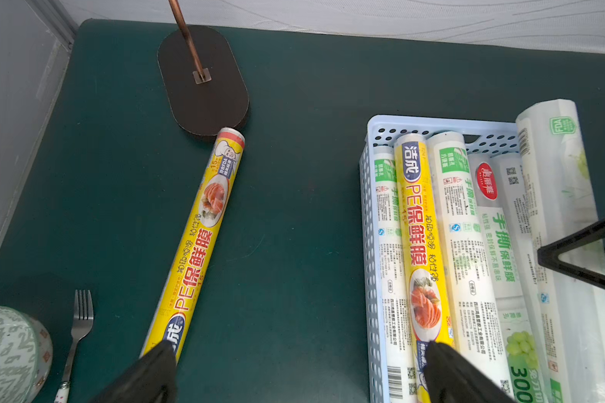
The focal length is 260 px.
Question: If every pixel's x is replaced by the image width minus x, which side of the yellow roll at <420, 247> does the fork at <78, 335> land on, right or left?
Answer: Right.

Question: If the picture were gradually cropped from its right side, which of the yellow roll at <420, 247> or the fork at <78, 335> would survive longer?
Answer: The fork.

